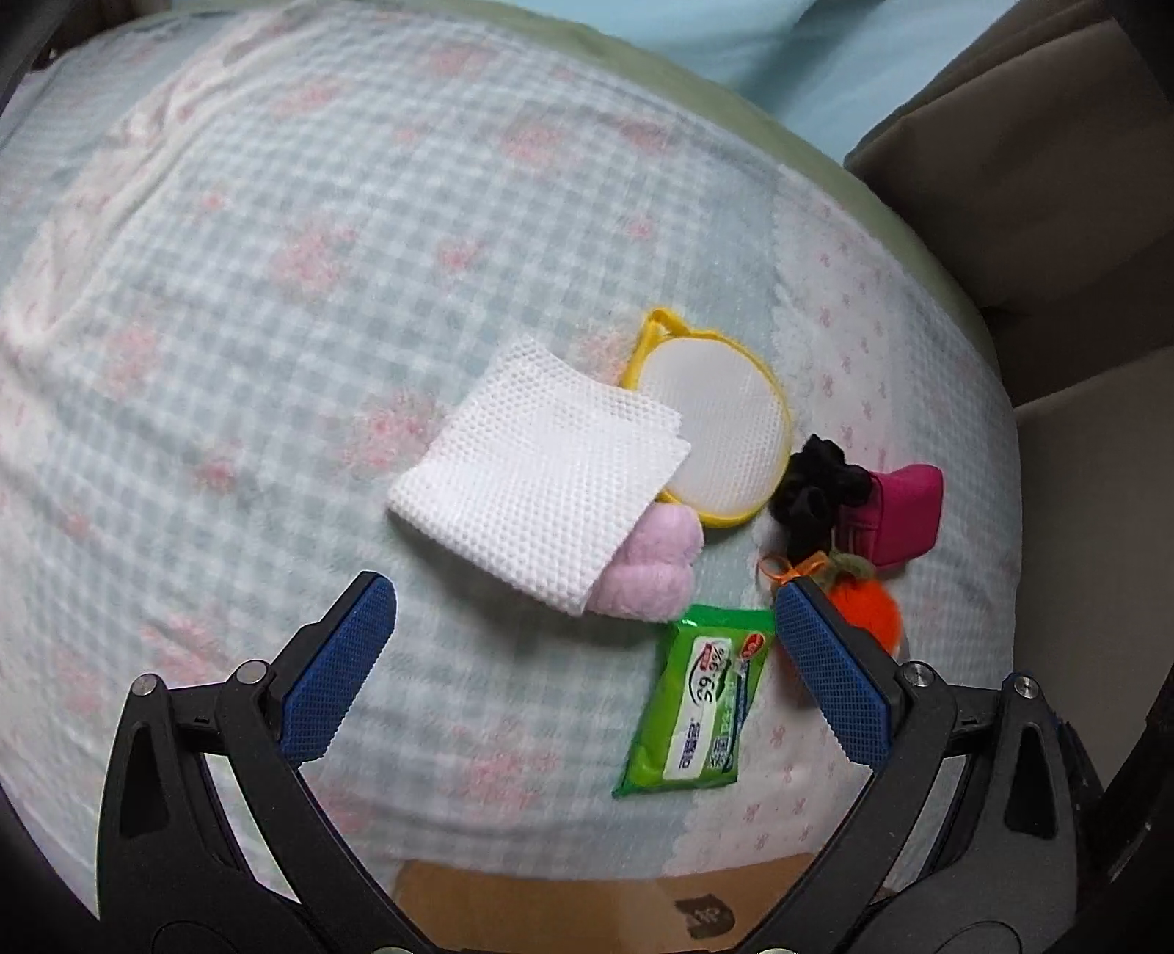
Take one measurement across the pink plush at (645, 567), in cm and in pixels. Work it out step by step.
Physical size ≈ 4.8 cm
Endpoints: (635, 619), (658, 503)
Size in the image = sqrt((658 - 635)^2 + (619 - 503)^2) = 118 px
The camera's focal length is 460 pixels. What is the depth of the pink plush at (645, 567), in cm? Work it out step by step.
Depth = focal length * physical size / size in the image = 460 * 4.8 / 118 = 18.7 cm
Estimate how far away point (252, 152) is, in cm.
17.5
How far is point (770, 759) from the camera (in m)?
0.222
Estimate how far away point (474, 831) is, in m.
0.160
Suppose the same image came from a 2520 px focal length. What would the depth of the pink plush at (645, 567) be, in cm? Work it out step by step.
Depth = focal length * physical size / size in the image = 2520 * 4.8 / 118 = 102.5 cm
